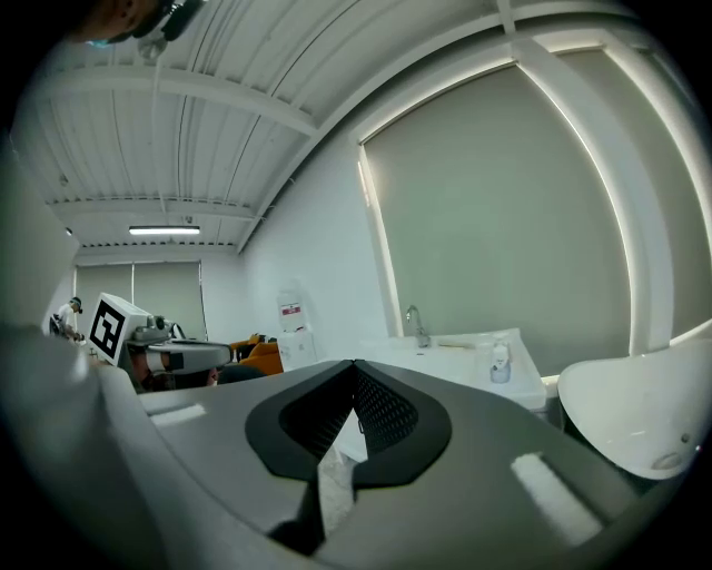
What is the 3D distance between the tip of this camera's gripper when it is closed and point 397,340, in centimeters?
103.5

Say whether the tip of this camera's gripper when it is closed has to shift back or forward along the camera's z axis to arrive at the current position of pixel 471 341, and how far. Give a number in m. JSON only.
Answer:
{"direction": "forward", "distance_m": 0.640}

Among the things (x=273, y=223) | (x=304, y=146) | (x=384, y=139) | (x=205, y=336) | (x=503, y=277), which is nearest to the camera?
(x=503, y=277)

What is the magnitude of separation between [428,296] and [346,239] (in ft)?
2.525

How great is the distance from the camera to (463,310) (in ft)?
3.021

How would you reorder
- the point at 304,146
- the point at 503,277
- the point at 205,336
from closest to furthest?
the point at 503,277
the point at 304,146
the point at 205,336

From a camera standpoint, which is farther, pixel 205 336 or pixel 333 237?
pixel 205 336

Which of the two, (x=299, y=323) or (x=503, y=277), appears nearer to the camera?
(x=503, y=277)

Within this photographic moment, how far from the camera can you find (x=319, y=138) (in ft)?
4.505

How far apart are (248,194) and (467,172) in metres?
2.855

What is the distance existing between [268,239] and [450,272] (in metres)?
2.687

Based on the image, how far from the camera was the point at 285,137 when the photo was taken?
1.444 metres

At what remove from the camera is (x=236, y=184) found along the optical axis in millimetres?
1930

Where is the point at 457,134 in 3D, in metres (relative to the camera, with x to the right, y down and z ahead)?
(0.697, -0.996, 0.838)

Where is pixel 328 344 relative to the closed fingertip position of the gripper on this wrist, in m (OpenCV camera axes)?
(-0.265, 0.593, 1.475)

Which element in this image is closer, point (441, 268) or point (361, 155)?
point (441, 268)

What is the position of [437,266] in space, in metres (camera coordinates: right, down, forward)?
(0.525, -0.080, 1.025)

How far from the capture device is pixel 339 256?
1416 millimetres

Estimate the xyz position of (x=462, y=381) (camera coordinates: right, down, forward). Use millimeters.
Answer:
(493, 478, 639)

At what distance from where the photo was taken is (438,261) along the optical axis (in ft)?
3.342

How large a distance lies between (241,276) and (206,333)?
5.608ft

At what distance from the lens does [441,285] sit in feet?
3.328

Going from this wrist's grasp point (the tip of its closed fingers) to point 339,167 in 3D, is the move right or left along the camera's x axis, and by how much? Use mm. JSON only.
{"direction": "left", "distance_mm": 145}

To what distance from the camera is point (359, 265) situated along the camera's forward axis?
1266 mm

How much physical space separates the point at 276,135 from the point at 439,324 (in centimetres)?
235.0

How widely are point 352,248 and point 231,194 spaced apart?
7.611ft

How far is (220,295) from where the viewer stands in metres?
3.567
